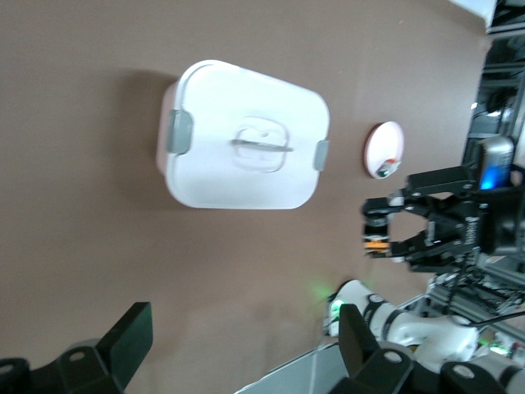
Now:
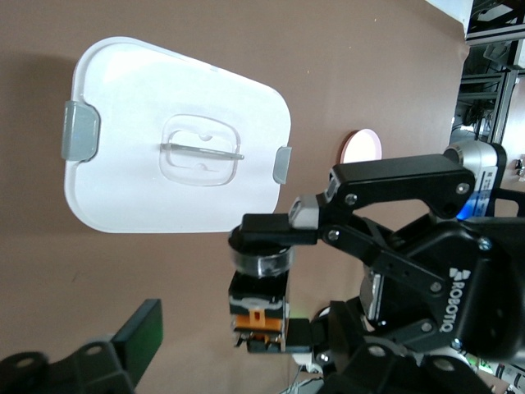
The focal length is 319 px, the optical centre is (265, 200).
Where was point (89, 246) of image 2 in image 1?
[166, 219]
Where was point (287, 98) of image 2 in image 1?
[321, 97]
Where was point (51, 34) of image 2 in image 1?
[146, 54]
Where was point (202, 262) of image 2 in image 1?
[248, 235]
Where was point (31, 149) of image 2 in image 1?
[129, 143]
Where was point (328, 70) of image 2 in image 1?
[357, 70]
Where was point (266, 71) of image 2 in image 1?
[304, 73]
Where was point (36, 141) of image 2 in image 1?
[133, 137]
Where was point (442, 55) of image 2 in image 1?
[463, 50]
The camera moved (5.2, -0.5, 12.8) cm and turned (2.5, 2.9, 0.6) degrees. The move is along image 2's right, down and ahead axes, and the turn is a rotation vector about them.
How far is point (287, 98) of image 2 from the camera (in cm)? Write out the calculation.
Same point in image 1: (321, 97)
Lens distortion: small
Without the rotation = (321, 97) rotated by (-2.5, -2.9, -0.6) degrees = (303, 112)
Parallax in x = 303 - 287 = 16 px
Pixels from centre = 303 - 265 = 38 px
Depth = (focal length * move right - pixels from centre * move ahead) / parallax = (319 * 5.2 - 38 * 12.8) / 16 = (1658.8 - 486.4) / 16 = 1172.4 / 16 = 73.3 cm
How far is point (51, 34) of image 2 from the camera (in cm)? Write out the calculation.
Same point in image 1: (146, 54)
Lens distortion: small
Without the rotation = (146, 54) rotated by (-2.5, -2.9, -0.6) degrees = (128, 69)
Parallax in x = 128 - 51 = 77 px
Pixels from centre = 128 - 265 = -137 px
Depth = (focal length * move right - pixels from centre * move ahead) / parallax = (319 * 5.2 - (-137) * 12.8) / 77 = (1658.8 - (-1753.6)) / 77 = 3412.4 / 77 = 44.3 cm
